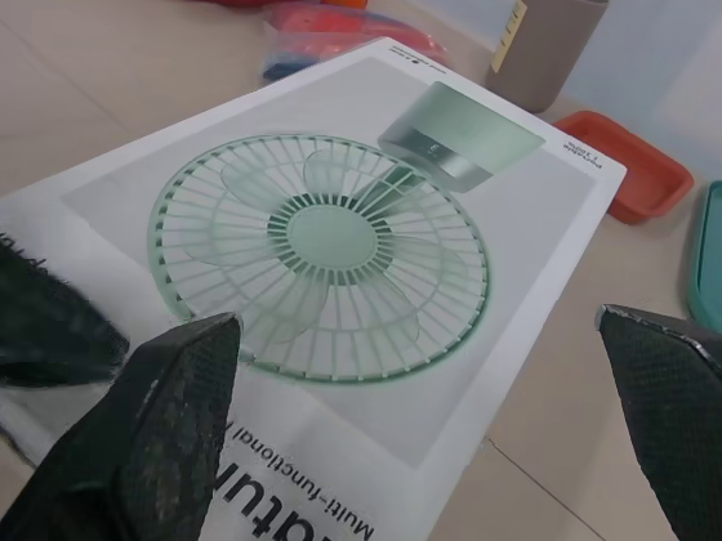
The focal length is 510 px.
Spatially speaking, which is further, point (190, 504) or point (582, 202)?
point (582, 202)

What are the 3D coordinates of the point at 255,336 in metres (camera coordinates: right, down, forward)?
(-0.027, 0.017, 0.133)

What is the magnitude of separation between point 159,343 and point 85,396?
0.05m

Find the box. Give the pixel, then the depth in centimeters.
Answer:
[353,240], 16.2 centimeters

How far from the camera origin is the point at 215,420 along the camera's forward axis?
3.43 inches

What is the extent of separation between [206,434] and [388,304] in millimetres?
75

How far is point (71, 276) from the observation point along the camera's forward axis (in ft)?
0.44

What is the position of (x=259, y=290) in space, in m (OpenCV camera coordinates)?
(-0.028, 0.006, 0.143)

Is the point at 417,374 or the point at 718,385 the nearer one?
the point at 718,385

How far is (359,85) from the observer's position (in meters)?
0.23

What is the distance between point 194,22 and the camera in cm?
44.1

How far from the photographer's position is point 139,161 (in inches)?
6.59

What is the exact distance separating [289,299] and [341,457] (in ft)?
0.15

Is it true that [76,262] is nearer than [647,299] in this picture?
Yes

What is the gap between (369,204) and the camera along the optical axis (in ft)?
0.57

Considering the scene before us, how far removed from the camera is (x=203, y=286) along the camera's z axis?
14.0 centimetres

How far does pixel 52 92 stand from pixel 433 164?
11.00 inches

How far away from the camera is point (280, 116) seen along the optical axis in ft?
0.65
